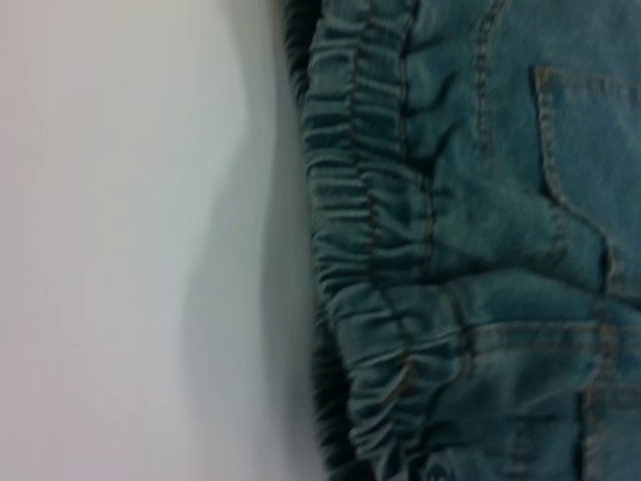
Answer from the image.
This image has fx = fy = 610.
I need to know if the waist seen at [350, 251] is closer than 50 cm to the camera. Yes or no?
Yes

